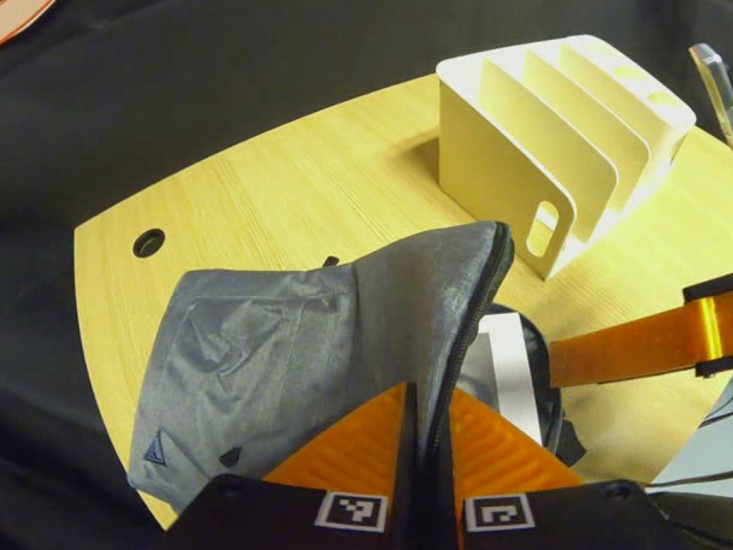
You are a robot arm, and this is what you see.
which of the surface at <163, 297> and the surface at <544, 173> does the camera see from farther away
Answer:
The surface at <163, 297>
which of the surface at <549, 488> and the surface at <335, 436> does the camera see from farther away
Answer:
The surface at <335, 436>
which of the surface at <326, 354> and the surface at <340, 29> does the camera see from farther away
Answer:
The surface at <340, 29>
Any idea how far the surface at <340, 29> is from the surface at <338, 368>?
Answer:
Approximately 58.1 cm
